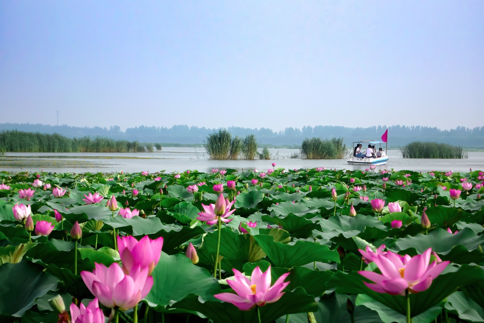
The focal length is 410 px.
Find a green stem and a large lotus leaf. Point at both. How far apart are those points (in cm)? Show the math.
Green stem: at (217, 248), depth ~ 186.9 cm
Large lotus leaf: at (295, 252), depth ~ 184.2 cm
Gap in the image plane ~ 35.5 cm
Depth gap = 186.9 - 184.2 = 2.7 cm
Total distance = sqrt(gap in the image plane**2 + depth gap**2) = sqrt(35.5**2 + 2.7**2) = 35.6 cm
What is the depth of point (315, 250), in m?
1.831
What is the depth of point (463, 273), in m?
1.647
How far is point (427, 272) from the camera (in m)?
1.627
